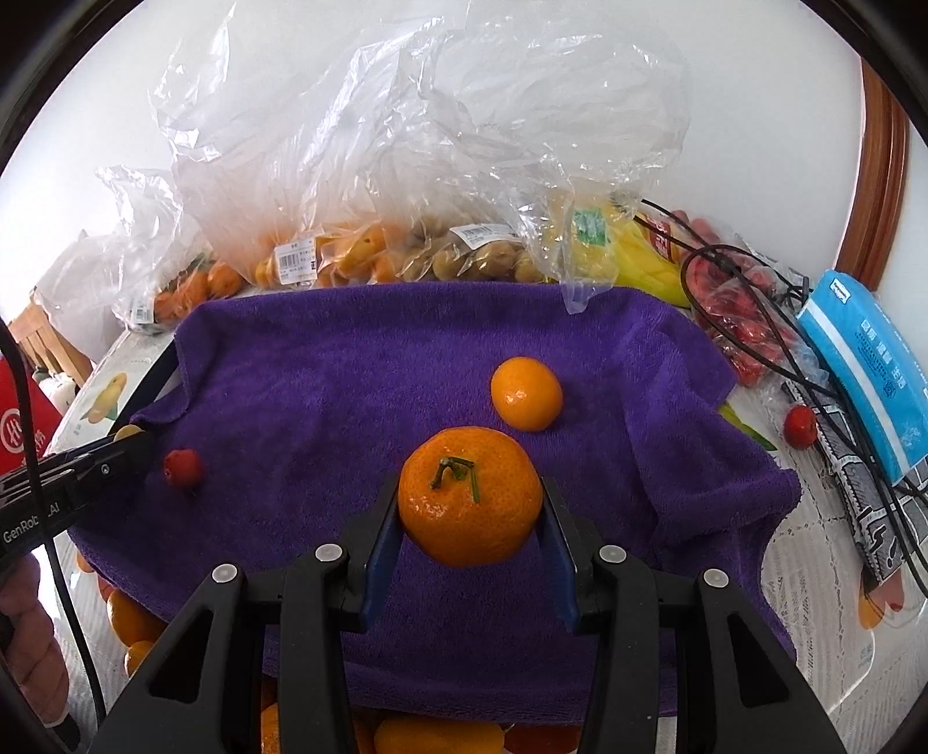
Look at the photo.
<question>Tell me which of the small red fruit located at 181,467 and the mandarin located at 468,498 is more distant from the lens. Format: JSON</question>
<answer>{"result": "small red fruit"}</answer>
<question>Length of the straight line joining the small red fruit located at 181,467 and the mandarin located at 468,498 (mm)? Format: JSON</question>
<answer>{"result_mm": 157}</answer>
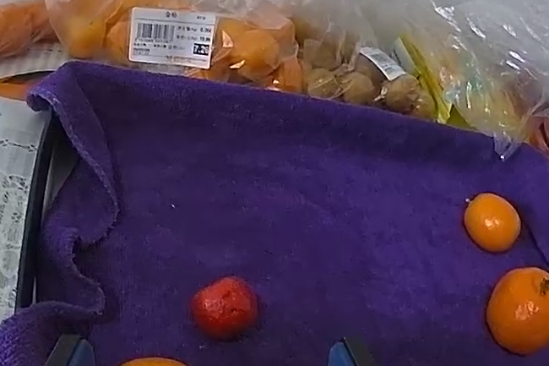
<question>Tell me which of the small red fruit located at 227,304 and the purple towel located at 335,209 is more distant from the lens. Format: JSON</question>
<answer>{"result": "purple towel"}</answer>
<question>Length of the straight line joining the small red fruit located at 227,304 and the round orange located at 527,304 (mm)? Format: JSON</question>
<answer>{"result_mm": 147}</answer>
